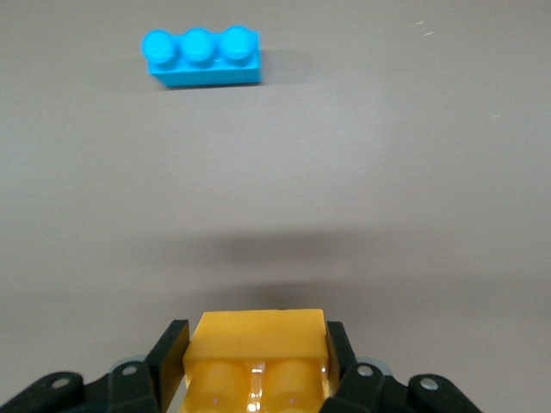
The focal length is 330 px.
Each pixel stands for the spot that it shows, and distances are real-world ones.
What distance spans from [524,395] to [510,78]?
0.317 meters

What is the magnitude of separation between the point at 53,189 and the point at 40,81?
0.104 meters

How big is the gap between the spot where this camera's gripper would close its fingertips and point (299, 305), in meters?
0.176

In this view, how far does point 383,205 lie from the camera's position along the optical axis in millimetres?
325

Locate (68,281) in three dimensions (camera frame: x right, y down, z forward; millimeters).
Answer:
(-211, 72, 333)

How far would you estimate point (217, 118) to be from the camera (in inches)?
12.58

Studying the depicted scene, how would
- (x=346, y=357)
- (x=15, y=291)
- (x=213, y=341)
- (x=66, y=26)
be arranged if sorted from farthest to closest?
1. (x=15, y=291)
2. (x=66, y=26)
3. (x=213, y=341)
4. (x=346, y=357)

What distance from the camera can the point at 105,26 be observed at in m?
0.313

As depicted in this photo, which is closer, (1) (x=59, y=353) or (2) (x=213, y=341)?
(2) (x=213, y=341)

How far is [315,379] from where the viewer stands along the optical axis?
0.132 metres

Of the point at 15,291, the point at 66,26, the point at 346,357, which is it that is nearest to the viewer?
the point at 346,357

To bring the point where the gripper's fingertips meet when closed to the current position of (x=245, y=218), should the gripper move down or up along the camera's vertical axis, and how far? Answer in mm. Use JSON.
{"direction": "up", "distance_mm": 55}

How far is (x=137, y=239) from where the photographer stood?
0.330 metres

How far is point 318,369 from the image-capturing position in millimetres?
136

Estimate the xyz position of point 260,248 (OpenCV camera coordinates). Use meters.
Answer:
(-0.017, 0.037, 0.329)

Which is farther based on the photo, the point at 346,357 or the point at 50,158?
the point at 50,158

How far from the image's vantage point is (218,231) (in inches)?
12.93

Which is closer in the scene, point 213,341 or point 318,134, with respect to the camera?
point 213,341

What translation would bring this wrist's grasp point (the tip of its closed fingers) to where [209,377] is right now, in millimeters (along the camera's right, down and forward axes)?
(-16, 3, -35)

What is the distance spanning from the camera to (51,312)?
33.6 centimetres

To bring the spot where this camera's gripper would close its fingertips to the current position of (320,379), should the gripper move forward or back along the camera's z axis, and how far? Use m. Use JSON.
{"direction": "back", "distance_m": 0.031}

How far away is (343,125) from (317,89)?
0.042 metres

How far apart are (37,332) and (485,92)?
50.4 centimetres

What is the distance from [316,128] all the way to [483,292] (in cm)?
23.3

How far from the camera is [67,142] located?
32.2 centimetres

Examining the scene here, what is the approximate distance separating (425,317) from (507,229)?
0.390 feet

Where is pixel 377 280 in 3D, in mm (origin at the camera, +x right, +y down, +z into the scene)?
(99, 70, 331)
